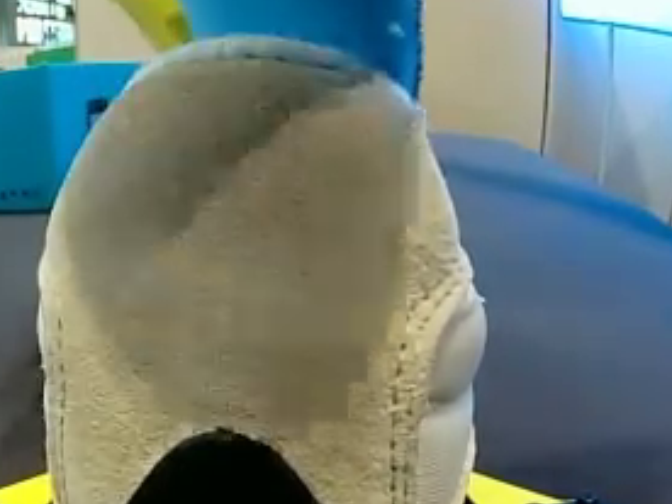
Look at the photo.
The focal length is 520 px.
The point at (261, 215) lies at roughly 7 cm from the camera.
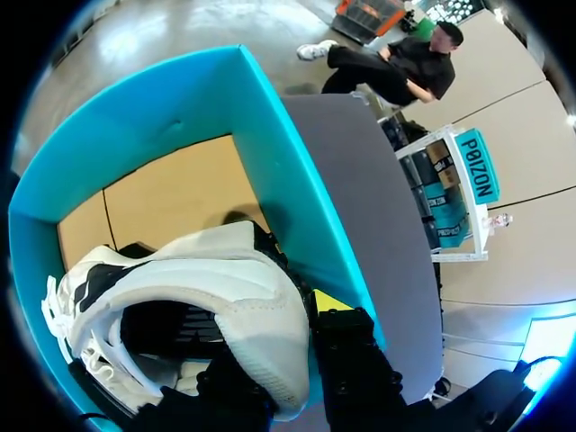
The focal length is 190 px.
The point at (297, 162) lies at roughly 12 cm from the camera.
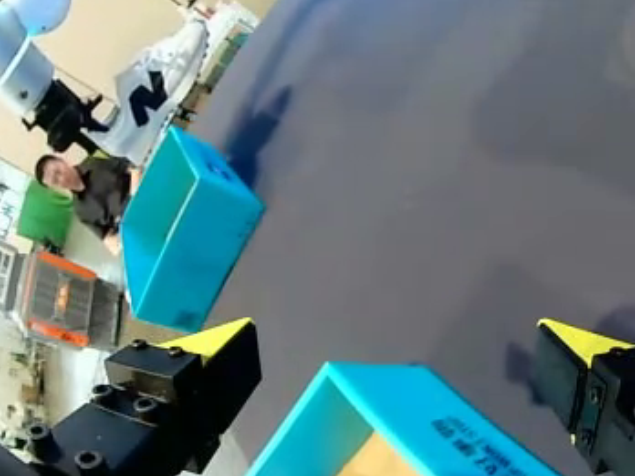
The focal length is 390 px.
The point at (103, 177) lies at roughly 200 cm from the camera.
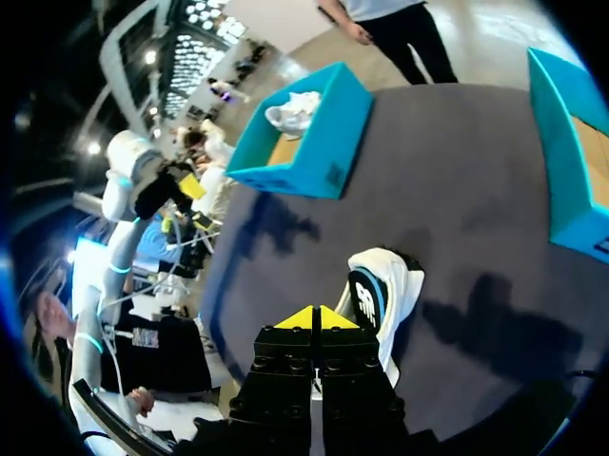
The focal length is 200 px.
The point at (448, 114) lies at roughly 28 cm from the camera.
